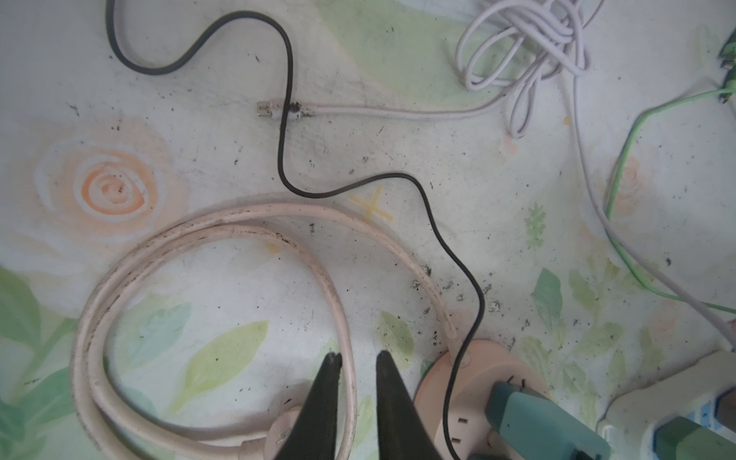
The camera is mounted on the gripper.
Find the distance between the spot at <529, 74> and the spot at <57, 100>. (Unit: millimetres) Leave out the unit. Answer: 280
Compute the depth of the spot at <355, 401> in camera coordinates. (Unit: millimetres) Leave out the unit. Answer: 167
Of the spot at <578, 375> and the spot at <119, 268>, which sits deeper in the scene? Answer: spot at <578, 375>
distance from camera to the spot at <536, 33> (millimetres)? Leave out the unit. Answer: 156
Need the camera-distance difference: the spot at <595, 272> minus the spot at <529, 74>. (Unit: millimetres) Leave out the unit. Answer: 43
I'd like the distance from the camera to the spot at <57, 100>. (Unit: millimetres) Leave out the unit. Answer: 123
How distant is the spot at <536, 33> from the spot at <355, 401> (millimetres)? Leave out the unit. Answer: 242
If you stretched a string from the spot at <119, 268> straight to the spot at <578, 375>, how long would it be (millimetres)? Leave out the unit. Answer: 355
